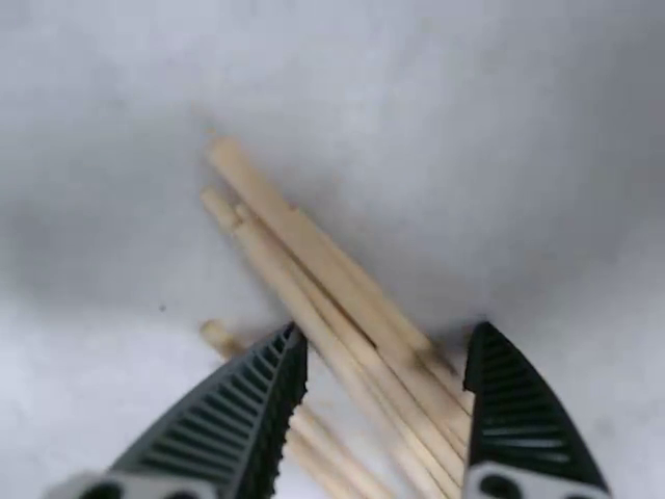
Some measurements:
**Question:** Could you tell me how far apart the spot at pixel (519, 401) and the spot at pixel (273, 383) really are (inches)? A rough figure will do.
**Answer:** 2 in

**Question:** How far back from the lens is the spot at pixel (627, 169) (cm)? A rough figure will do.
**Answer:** 10 cm

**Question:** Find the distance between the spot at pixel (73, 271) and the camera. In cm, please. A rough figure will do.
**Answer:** 13 cm

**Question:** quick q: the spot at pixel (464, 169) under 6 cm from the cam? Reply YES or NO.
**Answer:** NO

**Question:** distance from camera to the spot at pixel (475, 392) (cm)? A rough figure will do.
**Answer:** 10 cm

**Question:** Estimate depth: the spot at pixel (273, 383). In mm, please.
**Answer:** 102 mm

